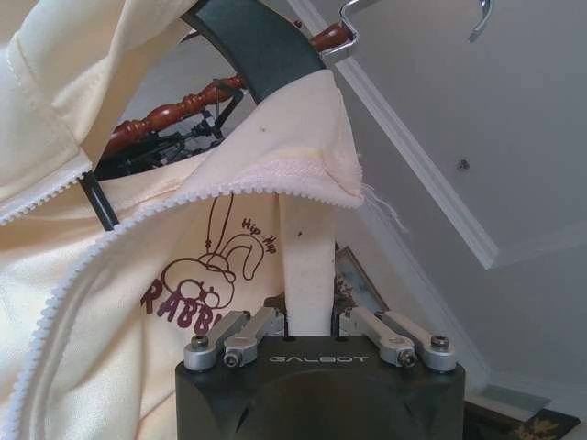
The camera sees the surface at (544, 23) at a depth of 164 cm.
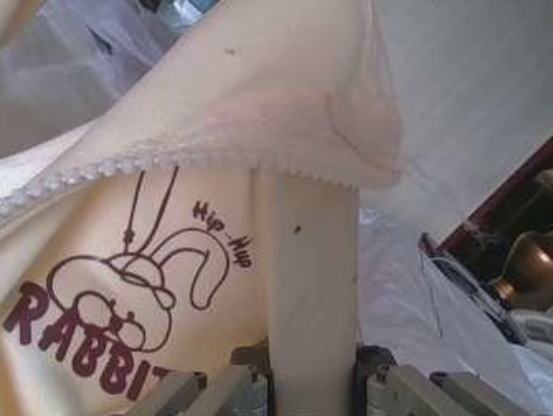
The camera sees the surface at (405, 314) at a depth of 96 cm.
